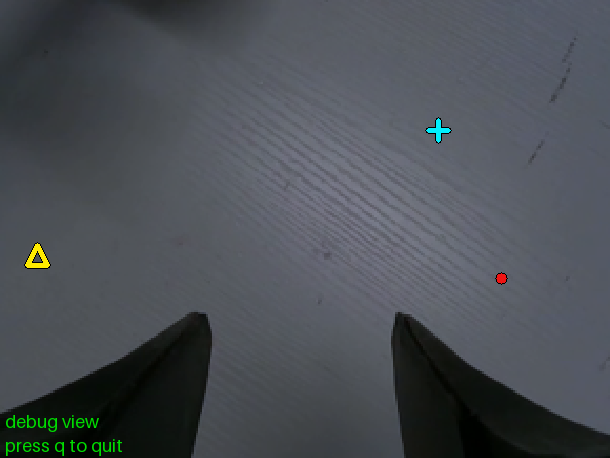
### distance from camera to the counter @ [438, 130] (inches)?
11.0 inches.

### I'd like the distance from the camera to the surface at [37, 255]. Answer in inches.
11.5 inches.

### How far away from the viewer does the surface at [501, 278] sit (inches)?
10.4 inches.

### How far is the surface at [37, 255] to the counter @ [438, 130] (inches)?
8.5 inches.

